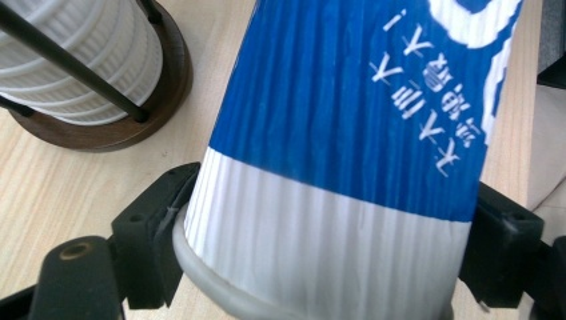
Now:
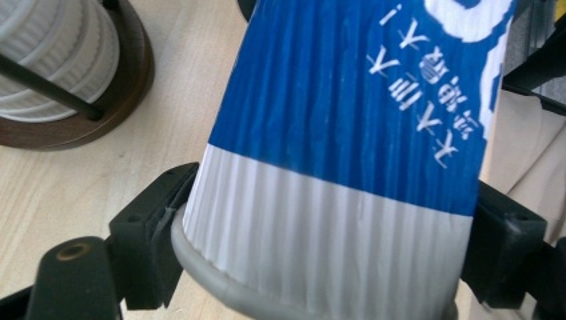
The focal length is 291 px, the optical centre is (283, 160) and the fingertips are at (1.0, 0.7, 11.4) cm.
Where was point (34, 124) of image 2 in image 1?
[90, 127]
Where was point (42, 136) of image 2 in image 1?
[97, 138]
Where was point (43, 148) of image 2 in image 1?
[97, 149]
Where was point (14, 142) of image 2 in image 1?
[73, 143]
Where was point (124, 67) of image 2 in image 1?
[167, 73]
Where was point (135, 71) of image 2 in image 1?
[176, 77]
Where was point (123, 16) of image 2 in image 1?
[165, 28]
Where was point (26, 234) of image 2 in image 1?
[82, 227]
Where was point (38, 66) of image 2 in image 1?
[99, 70]
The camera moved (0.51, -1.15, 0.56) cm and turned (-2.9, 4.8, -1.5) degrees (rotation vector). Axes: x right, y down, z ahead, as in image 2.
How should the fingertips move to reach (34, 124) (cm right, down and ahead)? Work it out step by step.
Same point in image 1: (90, 127)
Lens distortion: small
With the camera's turn undone = (90, 127) rotated by (2.9, -4.8, 1.5) degrees = (52, 104)
Shift in y = 104 - 124 = -20 px
Pixels from centre = 104 - 160 = -56 px
Depth = (focal length · move down - pixels from centre · move ahead) / shift = (291 · (-1.15) - (-56) · 0.56) / (-20) = (-334.65 - (-31.36)) / (-20) = -303.29 / (-20) = 15.2 cm
Right of the camera ≈ -13.2 cm
Down from the camera ≈ -1.9 cm
From the fingertips = (right, down, depth) - fingertips = (-13.2, -1.9, 15.2) - (1.0, 0.7, 11.4) = (-14.2, -2.6, 3.8) cm
Between the fingers? no
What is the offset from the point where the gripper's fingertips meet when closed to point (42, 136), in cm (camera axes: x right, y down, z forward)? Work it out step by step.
Same point in image 1: (97, 138)
Lens distortion: small
With the camera's turn undone = (97, 138) rotated by (2.9, -4.8, 1.5) degrees = (60, 116)
Shift in y = 116 - 136 = -20 px
Pixels from centre = 116 - 160 = -44 px
Depth = (focal length · move down - pixels from centre · move ahead) / shift = (291 · (-1.15) - (-44) · 0.56) / (-20) = (-334.65 - (-24.64)) / (-20) = -310.01 / (-20) = 15.5 cm
Right of the camera ≈ -13.0 cm
Down from the camera ≈ -1.3 cm
From the fingertips = (right, down, depth) - fingertips = (-13.0, -1.3, 15.5) - (1.0, 0.7, 11.4) = (-14.0, -2.0, 4.1) cm
Between the fingers? no
